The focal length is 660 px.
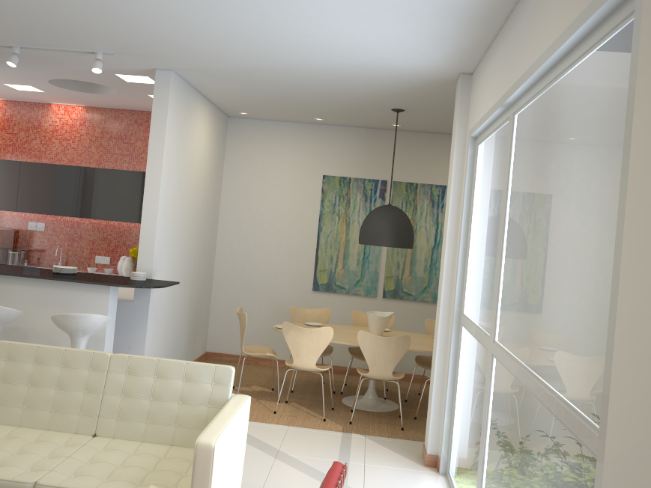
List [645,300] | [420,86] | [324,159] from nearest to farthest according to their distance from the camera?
[645,300], [420,86], [324,159]

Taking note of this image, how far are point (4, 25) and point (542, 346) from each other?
466 cm

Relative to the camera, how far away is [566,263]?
2.60m

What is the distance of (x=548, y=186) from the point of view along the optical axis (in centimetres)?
296

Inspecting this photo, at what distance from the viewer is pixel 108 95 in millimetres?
7872

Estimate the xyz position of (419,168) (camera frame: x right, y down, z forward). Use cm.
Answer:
(121, -98, 848)

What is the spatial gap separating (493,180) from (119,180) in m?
5.51

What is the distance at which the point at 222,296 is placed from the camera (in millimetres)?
8682

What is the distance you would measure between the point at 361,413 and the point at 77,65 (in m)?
4.46

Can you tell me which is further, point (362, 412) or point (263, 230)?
point (263, 230)

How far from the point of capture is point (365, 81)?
234 inches

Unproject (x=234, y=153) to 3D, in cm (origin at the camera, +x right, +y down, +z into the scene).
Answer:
(-119, -119, 865)

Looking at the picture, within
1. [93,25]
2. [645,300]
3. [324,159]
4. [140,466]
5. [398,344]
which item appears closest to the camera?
[645,300]

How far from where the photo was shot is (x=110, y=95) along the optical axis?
7858 mm

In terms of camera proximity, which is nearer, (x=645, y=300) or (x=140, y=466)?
(x=645, y=300)

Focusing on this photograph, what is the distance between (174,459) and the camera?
3.79 metres

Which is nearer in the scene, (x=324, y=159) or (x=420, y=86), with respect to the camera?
(x=420, y=86)

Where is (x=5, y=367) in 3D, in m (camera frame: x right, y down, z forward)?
(-2.01, 0.78, 4.16)

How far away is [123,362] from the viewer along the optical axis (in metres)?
4.14

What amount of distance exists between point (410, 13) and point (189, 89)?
337cm

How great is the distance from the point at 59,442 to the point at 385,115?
506 cm

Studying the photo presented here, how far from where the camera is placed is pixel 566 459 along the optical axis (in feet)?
7.91

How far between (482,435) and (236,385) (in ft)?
13.4
